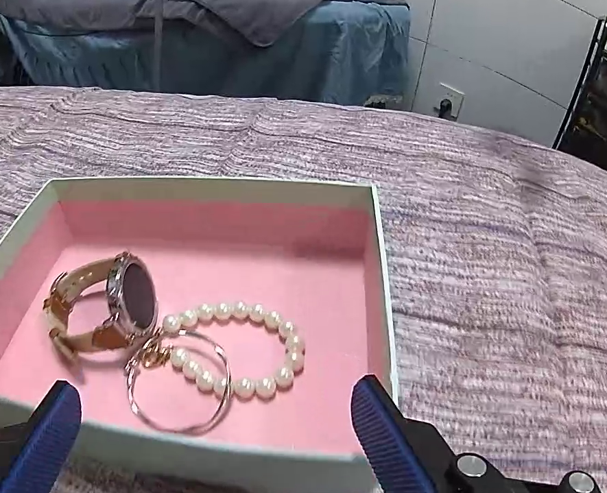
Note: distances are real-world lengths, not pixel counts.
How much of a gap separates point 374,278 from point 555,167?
0.925 ft

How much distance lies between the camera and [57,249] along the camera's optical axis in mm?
236

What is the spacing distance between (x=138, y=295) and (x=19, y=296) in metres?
0.078

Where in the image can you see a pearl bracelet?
(253,343)

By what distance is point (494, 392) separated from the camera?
18.5 centimetres

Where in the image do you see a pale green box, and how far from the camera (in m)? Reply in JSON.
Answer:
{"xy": [380, 289], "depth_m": 0.179}

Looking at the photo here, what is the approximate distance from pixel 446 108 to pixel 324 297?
4.004 ft

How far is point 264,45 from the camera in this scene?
0.736 metres

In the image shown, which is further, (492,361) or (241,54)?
(241,54)

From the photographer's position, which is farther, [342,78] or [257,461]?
[342,78]

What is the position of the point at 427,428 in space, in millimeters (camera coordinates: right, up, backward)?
(31, -42, -91)

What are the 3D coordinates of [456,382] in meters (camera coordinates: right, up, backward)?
(0.078, -0.064, -0.191)

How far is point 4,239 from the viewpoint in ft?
0.595

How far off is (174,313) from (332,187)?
0.107m

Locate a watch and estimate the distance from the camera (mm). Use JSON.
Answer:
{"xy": [116, 313], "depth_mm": 177}

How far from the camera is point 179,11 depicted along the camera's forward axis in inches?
28.01

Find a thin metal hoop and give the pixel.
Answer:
[181,385]

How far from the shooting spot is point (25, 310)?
7.92 inches

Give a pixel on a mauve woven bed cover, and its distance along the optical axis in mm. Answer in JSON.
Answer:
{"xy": [527, 289], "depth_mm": 233}

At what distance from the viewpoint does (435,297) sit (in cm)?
23.0

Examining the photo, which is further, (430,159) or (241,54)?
(241,54)

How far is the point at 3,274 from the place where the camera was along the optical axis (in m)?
0.182
